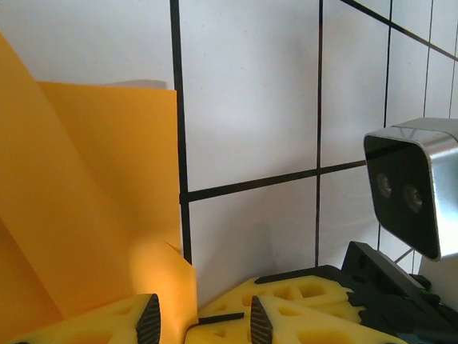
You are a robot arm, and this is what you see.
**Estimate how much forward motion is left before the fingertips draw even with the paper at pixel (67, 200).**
roughly 1.2 cm

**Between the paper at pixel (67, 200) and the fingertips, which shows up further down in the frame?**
the fingertips

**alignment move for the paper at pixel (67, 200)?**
left: 4.0 cm; up: 3.0 cm

